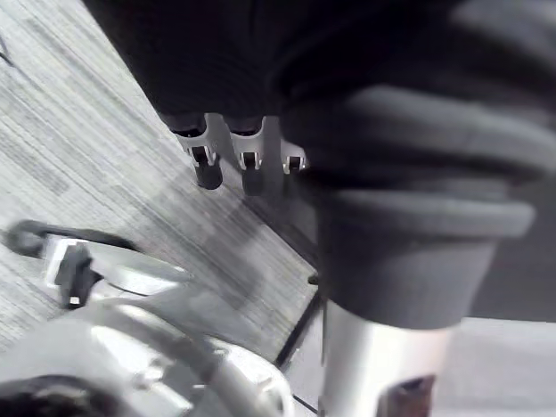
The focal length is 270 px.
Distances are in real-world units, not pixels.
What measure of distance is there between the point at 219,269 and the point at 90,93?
44.9 cm

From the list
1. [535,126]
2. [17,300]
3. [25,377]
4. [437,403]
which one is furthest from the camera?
[17,300]

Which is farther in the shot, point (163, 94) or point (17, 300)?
point (17, 300)

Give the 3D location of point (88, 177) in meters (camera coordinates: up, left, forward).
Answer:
(0.058, 0.365, 0.526)

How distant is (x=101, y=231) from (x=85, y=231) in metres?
0.024

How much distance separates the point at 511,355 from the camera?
0.295 m

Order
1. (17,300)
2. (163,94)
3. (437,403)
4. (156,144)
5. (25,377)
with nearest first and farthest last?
(163,94), (25,377), (437,403), (17,300), (156,144)

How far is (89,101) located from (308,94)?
658 mm

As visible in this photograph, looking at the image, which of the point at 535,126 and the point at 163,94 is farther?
the point at 163,94

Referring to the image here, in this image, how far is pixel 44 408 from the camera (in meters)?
0.127

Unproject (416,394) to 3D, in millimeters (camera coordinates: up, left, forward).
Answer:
(-44, -33, 61)

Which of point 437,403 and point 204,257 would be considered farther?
point 204,257

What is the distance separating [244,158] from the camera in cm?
13.7

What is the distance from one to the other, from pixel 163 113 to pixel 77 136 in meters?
0.567

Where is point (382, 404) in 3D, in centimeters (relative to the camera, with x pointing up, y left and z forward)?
(-4.8, -2.5, 6.3)

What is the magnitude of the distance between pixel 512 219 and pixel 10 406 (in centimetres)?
21.1

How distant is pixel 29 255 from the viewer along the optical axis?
461 millimetres

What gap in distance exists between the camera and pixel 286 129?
68mm

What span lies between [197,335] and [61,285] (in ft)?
1.249

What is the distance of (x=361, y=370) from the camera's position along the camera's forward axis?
0.210 feet

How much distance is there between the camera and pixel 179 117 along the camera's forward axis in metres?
0.101

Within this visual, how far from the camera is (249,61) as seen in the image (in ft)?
0.222

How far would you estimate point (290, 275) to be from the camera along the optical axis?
0.674m
